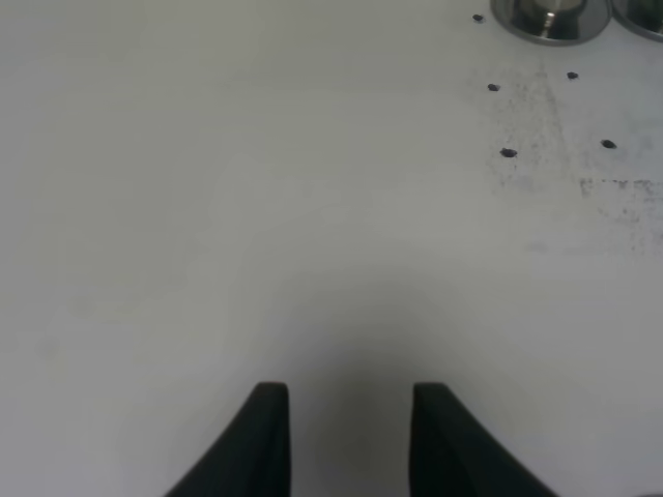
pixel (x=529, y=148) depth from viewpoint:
16.1 in
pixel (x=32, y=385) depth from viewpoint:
12.2 in
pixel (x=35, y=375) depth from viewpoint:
12.4 in
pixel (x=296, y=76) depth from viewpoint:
17.4 in
